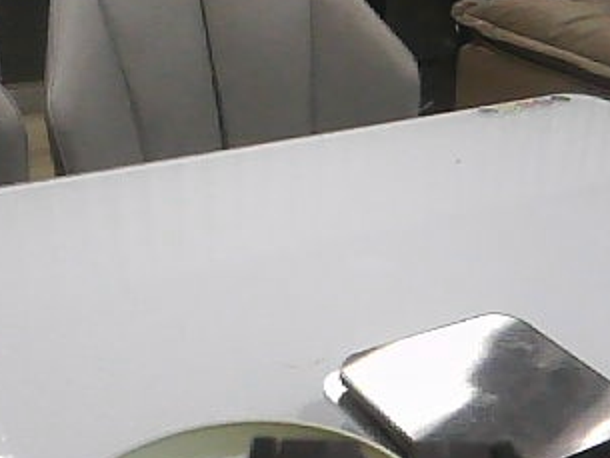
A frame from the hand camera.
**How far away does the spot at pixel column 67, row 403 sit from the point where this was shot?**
61.0 cm.

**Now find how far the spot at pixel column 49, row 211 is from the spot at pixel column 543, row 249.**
They're about 42.7 cm apart.

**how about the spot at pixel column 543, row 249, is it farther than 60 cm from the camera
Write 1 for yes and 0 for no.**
1

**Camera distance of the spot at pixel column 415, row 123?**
Estimated at 110.9 cm.

